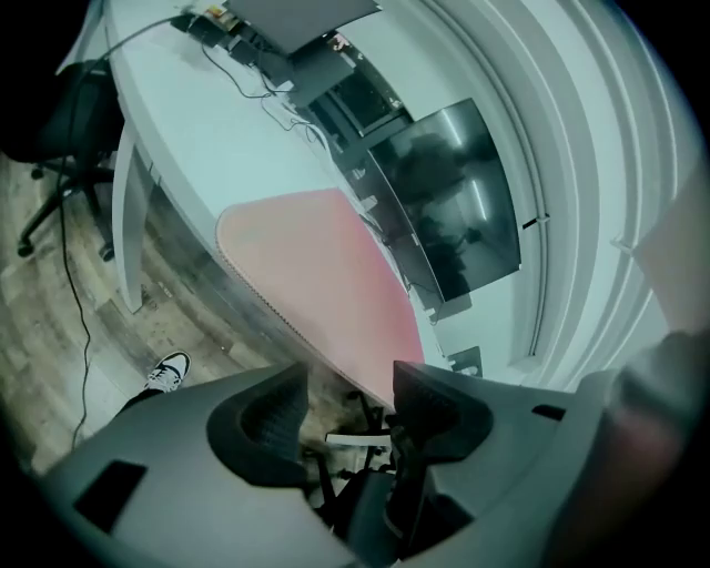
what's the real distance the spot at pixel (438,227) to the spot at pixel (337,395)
Around 123.7 centimetres.
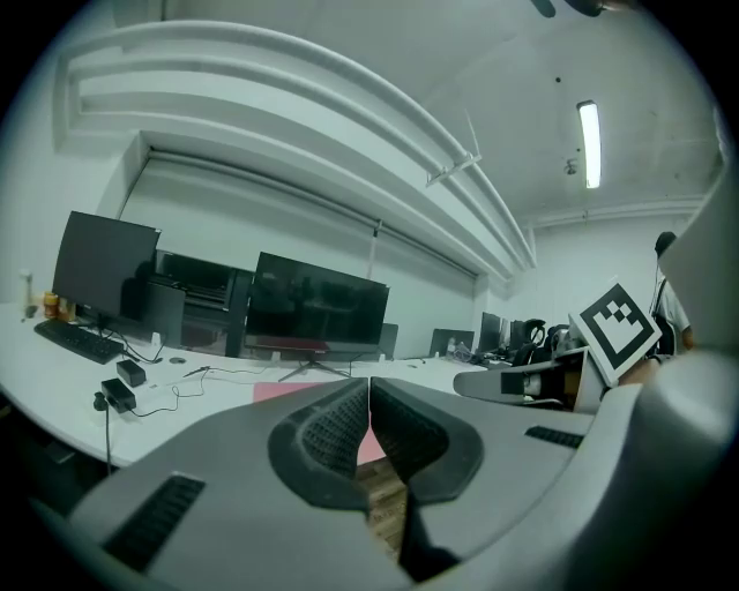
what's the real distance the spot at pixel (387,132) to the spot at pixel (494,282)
Around 264.7 centimetres.
